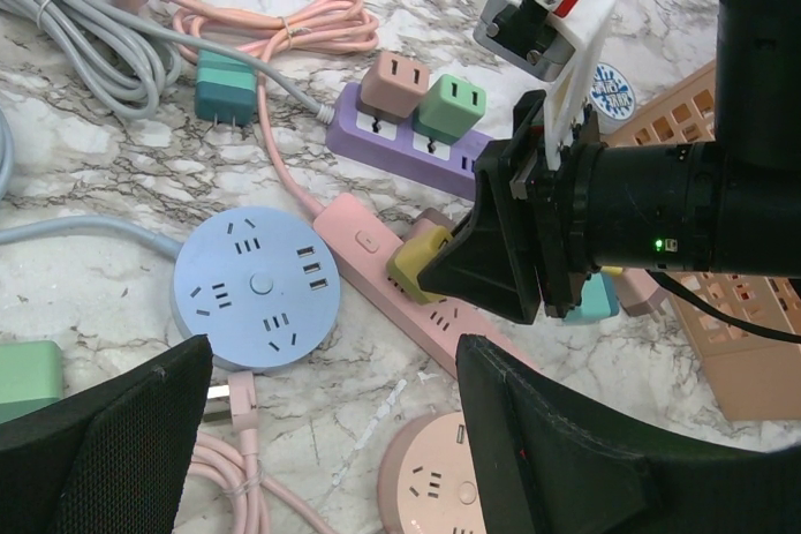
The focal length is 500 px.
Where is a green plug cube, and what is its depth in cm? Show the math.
Pixel: (450, 112)
Edge pixels: (436, 140), (465, 82)
Span in pixels = √((465 − 436)² + (140 − 82)²) = 65 px
True span ≈ 4.8 cm
Distance = focal length × true span ÷ span in pixels = 500 × 4.8 ÷ 65 = 36.9 cm
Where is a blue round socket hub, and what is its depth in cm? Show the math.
Pixel: (257, 277)
Edge pixels: (173, 284), (339, 293)
Span in pixels = √((339 − 173)² + (293 − 284)²) = 166 px
True span ≈ 10.6 cm
Distance = focal length × true span ÷ span in pixels = 500 × 10.6 ÷ 166 = 31.9 cm
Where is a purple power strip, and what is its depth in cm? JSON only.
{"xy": [383, 144], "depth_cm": 38.8}
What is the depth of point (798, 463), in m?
0.041
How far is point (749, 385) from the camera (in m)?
0.467
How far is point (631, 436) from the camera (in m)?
0.074
